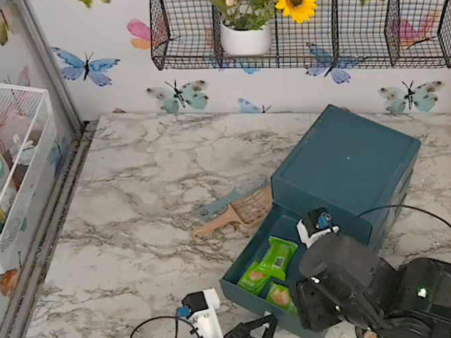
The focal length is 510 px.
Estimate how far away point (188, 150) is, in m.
1.181
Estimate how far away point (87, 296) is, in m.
0.948
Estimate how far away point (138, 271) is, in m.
0.982
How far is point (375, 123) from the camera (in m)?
0.922
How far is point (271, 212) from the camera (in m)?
0.904
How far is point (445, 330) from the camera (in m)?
0.487
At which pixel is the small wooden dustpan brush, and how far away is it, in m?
(249, 205), 1.079 m
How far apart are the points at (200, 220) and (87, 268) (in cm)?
23.2
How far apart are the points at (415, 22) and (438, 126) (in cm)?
29.8
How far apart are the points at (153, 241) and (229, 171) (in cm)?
22.8
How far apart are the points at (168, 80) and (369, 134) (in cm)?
52.9
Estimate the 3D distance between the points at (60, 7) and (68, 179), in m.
0.381
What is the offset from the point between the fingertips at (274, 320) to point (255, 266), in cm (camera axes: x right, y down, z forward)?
-3.4, -7.4, 6.7
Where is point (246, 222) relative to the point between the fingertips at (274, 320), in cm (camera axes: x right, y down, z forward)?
-6.4, -13.5, 22.4
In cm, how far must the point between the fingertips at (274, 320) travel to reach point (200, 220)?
31.8
